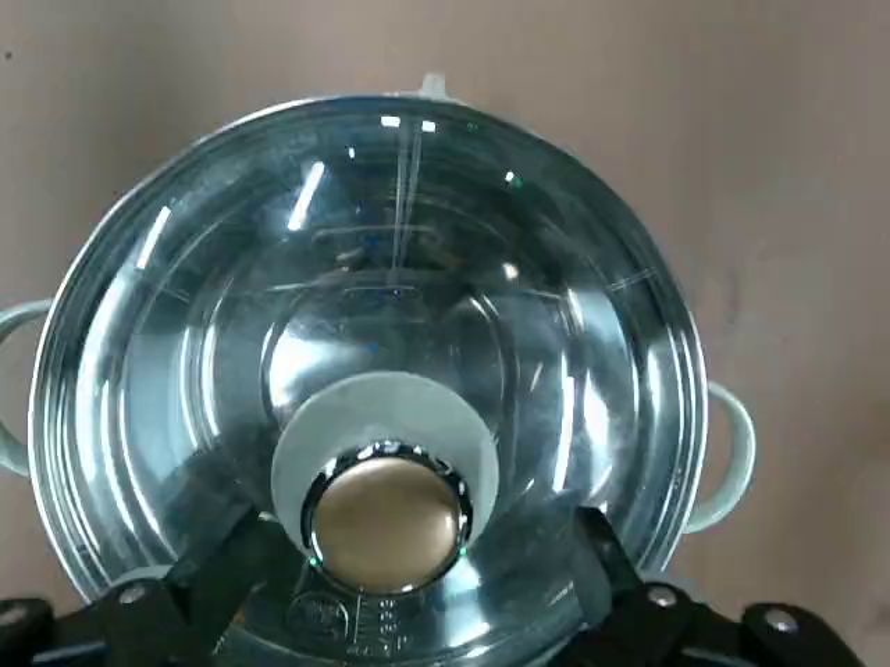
**Can you tell me the distance from the gripper's fingers to the knob at (x=387, y=519)? (Unit: centimeters) Just the number.**
2.9

